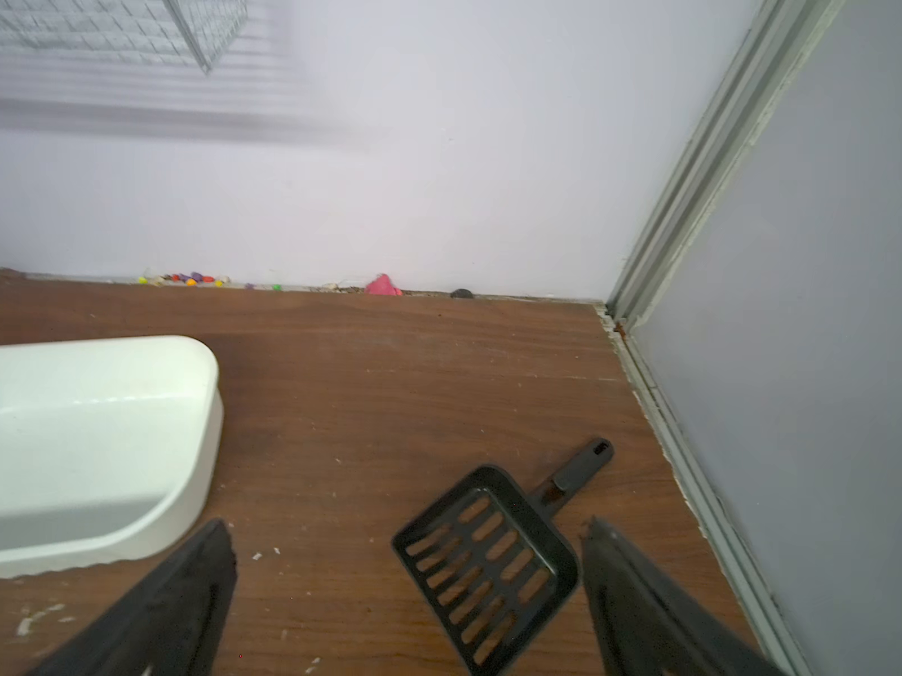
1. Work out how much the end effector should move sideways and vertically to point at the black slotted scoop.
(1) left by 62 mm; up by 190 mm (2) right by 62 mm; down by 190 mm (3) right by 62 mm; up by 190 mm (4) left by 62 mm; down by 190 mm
2
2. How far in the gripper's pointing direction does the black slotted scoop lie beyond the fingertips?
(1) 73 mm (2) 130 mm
2
